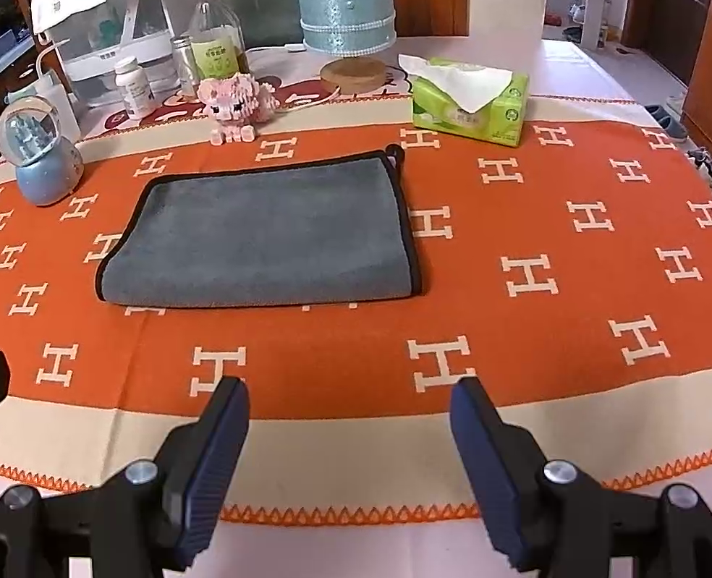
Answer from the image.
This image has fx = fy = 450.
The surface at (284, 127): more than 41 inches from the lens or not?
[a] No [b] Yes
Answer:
a
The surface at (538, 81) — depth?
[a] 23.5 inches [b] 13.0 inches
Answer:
a
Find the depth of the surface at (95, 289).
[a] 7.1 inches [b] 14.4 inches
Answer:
b
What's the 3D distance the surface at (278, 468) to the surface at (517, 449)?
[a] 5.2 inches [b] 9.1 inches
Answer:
b
